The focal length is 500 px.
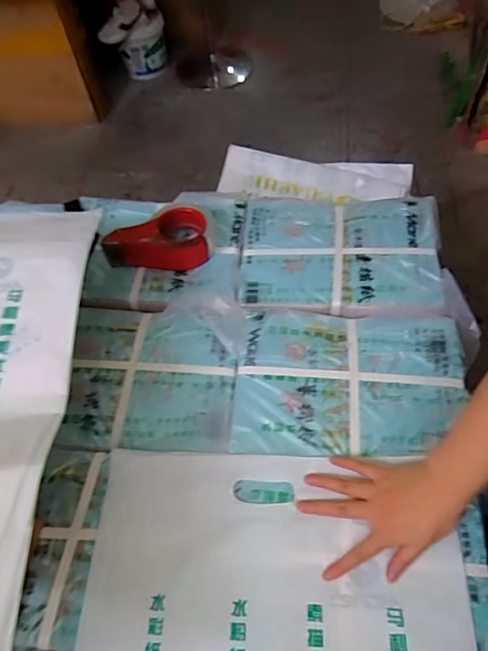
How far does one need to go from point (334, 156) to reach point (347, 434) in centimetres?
176.3

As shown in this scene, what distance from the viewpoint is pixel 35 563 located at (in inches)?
22.24

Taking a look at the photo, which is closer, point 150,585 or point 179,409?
point 150,585

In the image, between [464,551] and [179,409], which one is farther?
[179,409]

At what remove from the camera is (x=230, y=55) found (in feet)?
8.063

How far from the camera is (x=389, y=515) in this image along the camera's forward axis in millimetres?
516

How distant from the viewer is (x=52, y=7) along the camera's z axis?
77.21 inches

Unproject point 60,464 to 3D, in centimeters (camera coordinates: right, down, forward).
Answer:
(-23.1, 17.4, 62.6)

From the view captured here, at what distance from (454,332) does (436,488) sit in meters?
0.261

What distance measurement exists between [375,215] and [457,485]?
0.465 metres

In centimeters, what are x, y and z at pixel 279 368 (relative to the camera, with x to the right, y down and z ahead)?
(4.7, 5.8, 67.0)

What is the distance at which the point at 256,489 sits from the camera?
58.3 centimetres

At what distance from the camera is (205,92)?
2.279 m

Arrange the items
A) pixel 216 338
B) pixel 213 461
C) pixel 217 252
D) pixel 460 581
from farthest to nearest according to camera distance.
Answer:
1. pixel 217 252
2. pixel 216 338
3. pixel 213 461
4. pixel 460 581

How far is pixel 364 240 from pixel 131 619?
0.594m

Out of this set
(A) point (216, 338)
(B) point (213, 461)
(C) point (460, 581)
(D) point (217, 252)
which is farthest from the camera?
(D) point (217, 252)

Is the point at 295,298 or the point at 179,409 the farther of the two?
the point at 295,298

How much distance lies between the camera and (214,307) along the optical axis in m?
0.725

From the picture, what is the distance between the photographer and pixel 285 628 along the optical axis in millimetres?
505

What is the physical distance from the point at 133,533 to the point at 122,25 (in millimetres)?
2382

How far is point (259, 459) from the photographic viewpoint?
60.4cm

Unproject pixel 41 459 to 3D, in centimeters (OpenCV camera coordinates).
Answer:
(-17.4, 11.5, 42.8)

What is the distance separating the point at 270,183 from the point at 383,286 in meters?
0.534
